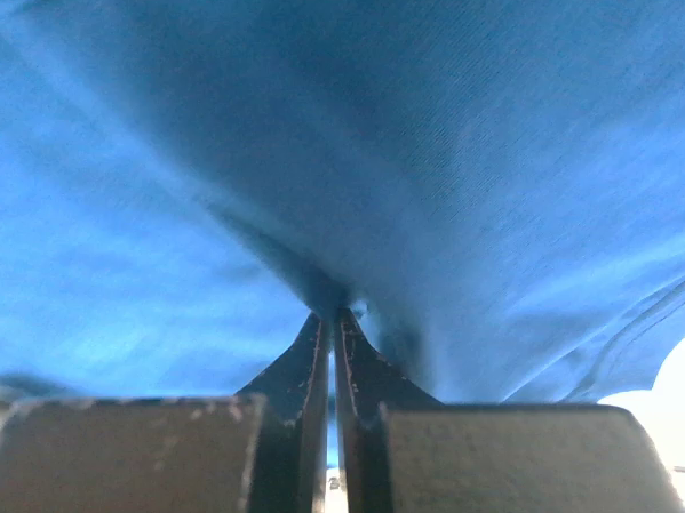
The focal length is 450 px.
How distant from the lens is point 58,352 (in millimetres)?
195

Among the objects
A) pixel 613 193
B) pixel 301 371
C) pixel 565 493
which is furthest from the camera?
pixel 613 193

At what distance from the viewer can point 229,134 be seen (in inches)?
4.22

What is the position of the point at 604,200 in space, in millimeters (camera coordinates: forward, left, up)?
(122, -72, 15)

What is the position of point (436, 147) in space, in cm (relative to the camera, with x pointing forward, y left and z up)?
(11.1, -2.3, 2.7)

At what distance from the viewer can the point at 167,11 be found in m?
0.086

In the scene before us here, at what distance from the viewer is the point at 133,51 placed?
3.64 inches

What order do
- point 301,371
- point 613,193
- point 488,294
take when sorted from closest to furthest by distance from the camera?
point 301,371
point 613,193
point 488,294

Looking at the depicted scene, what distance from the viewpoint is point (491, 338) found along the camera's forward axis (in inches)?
6.93

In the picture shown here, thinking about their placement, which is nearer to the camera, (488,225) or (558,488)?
(558,488)

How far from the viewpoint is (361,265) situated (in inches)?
5.44

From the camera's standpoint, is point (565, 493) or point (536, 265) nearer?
point (565, 493)

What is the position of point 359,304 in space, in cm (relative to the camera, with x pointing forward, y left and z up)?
(15.1, -0.6, -1.6)

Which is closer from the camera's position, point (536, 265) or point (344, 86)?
point (344, 86)

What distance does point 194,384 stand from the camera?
216 mm

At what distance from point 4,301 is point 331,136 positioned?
152mm

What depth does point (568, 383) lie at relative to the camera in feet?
0.660

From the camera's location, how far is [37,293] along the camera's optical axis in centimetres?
16.6

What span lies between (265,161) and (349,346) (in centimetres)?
5.1

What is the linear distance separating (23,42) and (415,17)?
3.23 inches

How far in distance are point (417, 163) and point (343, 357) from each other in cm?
5.3

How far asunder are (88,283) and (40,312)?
3.5 centimetres

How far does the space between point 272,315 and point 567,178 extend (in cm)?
11.2
